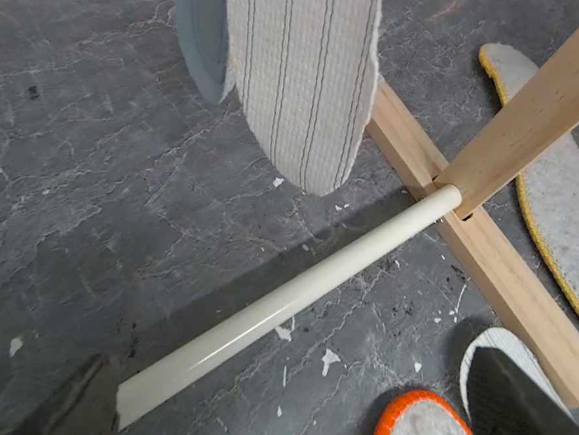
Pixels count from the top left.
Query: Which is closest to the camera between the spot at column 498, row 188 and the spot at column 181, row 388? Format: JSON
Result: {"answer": "spot at column 181, row 388"}
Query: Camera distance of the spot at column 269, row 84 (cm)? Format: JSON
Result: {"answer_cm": 15.6}
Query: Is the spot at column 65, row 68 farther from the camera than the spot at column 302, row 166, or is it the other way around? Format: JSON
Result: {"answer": "spot at column 65, row 68"}
